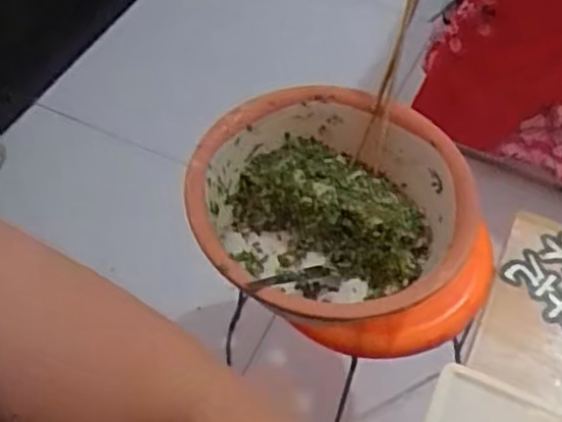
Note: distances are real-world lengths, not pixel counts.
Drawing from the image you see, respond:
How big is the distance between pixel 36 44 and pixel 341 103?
3.172ft

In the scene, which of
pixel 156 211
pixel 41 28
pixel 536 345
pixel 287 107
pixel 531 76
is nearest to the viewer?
pixel 536 345

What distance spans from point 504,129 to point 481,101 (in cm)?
6.6

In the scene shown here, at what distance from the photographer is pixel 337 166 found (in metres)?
0.819

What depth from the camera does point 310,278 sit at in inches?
29.94

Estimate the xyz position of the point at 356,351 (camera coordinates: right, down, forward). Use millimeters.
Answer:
(81, 149, 765)

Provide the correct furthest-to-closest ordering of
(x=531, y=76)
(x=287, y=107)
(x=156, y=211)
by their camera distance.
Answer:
1. (x=156, y=211)
2. (x=531, y=76)
3. (x=287, y=107)

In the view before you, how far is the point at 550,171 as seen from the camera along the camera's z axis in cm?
121.8

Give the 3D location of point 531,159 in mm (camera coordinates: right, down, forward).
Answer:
(428, -88, 1218)

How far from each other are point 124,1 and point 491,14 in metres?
0.773

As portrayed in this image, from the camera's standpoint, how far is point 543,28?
40.48 inches

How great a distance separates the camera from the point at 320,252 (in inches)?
31.50

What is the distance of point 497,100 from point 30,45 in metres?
0.995

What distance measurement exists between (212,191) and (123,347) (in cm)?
45.3

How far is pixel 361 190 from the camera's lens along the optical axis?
795 millimetres

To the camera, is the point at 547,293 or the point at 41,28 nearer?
the point at 547,293

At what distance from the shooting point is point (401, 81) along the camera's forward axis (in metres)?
1.299

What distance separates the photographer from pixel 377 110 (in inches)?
32.28

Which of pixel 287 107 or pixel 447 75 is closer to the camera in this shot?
pixel 287 107

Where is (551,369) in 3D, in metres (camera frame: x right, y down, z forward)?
(0.186, 0.109, 0.489)

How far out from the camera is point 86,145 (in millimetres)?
1353

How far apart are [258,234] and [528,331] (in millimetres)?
377
